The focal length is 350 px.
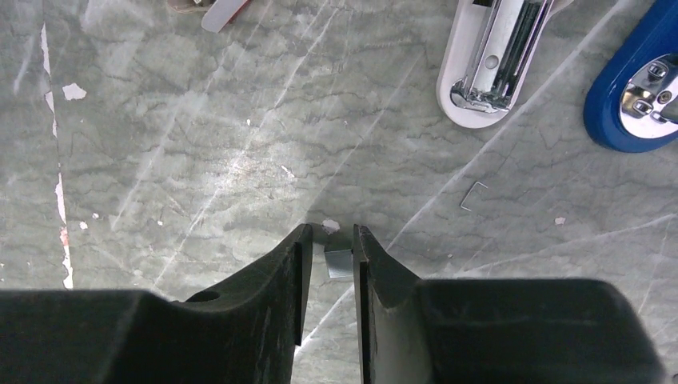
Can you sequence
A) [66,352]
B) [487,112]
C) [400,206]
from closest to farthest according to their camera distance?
1. [66,352]
2. [487,112]
3. [400,206]

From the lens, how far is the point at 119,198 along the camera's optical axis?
0.490ft

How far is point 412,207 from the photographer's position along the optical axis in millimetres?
147

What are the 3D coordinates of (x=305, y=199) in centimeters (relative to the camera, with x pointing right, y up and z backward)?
(-1.7, -0.4, -14.7)

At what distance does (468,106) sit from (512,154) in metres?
0.031

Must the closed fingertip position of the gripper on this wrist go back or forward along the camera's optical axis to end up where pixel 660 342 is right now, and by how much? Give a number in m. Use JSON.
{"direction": "forward", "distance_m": 0.024}

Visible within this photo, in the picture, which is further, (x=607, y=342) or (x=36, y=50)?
(x=36, y=50)

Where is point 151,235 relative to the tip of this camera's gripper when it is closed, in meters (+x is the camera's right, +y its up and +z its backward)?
(-0.082, -0.002, -0.007)

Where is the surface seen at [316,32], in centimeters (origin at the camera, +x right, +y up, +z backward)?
(-1.0, 5.5, -12.0)

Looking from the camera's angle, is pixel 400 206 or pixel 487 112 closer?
pixel 487 112

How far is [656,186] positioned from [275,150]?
15.5 cm

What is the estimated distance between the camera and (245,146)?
138mm

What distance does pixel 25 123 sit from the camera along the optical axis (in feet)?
0.449

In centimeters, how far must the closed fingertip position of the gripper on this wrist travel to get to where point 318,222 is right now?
0.8

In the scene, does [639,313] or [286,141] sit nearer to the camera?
[286,141]

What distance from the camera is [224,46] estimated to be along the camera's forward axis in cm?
12.3

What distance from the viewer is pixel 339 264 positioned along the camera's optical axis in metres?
0.157

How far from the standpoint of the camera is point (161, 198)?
0.149 m

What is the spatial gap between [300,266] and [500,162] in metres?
0.088

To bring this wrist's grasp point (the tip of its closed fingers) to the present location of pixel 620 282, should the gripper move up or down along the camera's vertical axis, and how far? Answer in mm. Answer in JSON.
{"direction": "down", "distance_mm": 24}

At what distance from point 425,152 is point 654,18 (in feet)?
0.274

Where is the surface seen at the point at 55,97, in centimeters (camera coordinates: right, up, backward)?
(-11.2, 3.6, -13.2)

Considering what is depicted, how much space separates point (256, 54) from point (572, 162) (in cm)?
12.8

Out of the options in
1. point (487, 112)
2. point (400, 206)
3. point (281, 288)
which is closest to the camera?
point (281, 288)

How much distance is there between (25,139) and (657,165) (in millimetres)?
254

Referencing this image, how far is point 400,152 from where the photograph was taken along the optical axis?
0.137 m

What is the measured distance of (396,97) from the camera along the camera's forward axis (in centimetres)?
12.8
